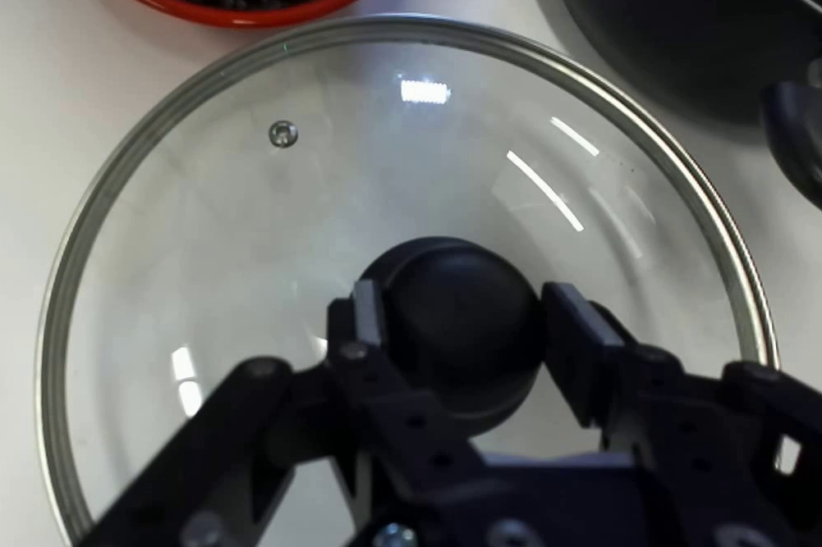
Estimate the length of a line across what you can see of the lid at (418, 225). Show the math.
Physical size ≈ 24.2 cm
Edges: (42, 320), (689, 158)
Size in the image = √((689 - 42)² + (320 - 158)²) = 667 px
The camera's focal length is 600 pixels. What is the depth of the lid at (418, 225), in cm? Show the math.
Depth = focal length · physical size / size in the image = 600 · 24.2 / 667 = 21.8 cm
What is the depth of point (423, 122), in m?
0.241
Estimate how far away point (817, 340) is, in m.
0.308
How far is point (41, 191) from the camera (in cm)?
26.4
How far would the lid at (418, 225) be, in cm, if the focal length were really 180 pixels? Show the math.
Depth = focal length · physical size / size in the image = 180 · 24.2 / 667 = 6.5 cm
